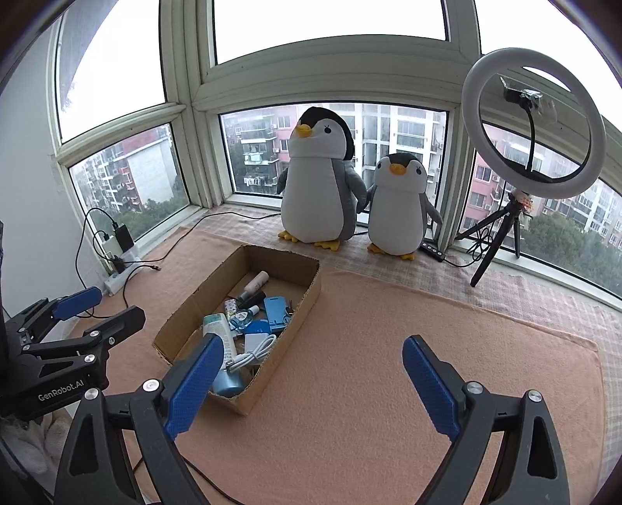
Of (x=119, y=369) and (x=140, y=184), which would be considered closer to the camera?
(x=119, y=369)

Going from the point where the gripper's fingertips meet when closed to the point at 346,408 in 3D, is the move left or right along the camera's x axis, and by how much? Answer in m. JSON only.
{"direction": "right", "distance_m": 0.042}

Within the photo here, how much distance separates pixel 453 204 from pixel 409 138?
172 millimetres

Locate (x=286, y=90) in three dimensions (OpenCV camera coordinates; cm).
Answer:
(-5.8, -40.2, 42.5)

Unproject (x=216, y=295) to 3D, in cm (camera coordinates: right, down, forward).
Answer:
(-17.1, 4.5, 40.3)

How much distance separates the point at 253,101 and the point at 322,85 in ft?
0.689

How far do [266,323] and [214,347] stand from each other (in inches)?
10.64

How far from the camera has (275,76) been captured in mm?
401

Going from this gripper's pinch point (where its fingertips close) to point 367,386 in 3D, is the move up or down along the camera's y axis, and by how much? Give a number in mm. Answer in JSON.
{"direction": "down", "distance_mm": 121}

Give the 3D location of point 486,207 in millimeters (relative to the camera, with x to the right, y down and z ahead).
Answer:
(400, -143, 431)

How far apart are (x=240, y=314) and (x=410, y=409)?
286mm

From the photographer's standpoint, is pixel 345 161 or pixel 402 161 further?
pixel 345 161

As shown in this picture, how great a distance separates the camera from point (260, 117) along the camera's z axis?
561 millimetres

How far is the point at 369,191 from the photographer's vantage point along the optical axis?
0.473 metres

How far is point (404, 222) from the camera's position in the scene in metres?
0.437

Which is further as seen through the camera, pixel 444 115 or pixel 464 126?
pixel 444 115

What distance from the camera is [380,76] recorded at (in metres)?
0.325

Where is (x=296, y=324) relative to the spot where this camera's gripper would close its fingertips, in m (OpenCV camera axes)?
(-0.024, 0.043, 0.213)

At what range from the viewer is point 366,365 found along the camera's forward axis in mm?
314

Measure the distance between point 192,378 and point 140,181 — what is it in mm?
723

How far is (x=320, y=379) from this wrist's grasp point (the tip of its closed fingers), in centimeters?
20.8

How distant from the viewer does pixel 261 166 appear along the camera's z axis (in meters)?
0.675

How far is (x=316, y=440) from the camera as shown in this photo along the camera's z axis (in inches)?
9.35

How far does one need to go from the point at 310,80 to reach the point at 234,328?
505 millimetres

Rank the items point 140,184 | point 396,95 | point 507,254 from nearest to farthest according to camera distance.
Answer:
point 396,95, point 507,254, point 140,184

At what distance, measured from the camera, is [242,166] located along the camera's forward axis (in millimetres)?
702

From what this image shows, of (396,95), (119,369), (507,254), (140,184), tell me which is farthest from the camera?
(140,184)
